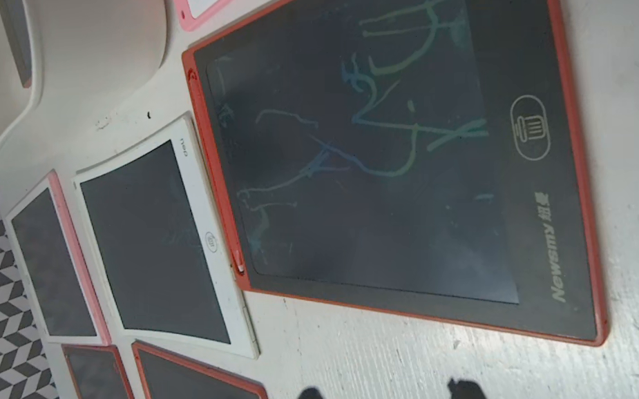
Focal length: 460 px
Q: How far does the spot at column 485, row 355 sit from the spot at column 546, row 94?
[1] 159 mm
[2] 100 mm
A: 2
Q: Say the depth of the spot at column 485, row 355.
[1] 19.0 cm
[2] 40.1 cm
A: 1
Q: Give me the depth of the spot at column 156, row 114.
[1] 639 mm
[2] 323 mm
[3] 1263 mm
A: 2
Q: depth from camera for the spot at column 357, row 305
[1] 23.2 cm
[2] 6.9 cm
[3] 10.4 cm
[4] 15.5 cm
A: 1
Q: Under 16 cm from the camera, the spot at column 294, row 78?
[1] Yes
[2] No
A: 2
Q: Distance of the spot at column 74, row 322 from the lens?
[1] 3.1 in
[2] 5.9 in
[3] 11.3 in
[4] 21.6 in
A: 4
